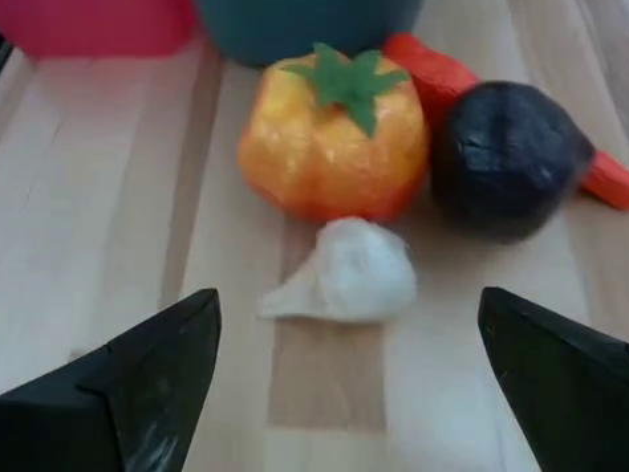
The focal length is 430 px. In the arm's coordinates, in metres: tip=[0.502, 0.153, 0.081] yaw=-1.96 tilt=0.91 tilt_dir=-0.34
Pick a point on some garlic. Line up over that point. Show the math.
Garlic: pixel (344, 272)
Where the gripper would land: (346, 380)
Gap right in the image ≈ 0.000 m
Gap up in the image ≈ 0.029 m
Image right, in the arm's axes = (cos(yaw), sin(yaw)) = (cos(-1.96), sin(-1.96)) = (-0.379, -0.925)
Image up, in the arm's axes = (-sin(yaw), cos(yaw)) = (0.925, -0.379)
Move = gap right × image right + gap up × image up = 0.000 × (-0.379, -0.925) + 0.029 × (0.925, -0.379) = (0.027, -0.011) m
New position = tip + move = (0.502, 0.153) + (0.027, -0.011) = (0.529, 0.142) m
Length of the move = √(0.027² + (-0.011)²) = 0.029 m
Already lined up (within 0.02 m)? 0.029 ≥ 0.02, so no
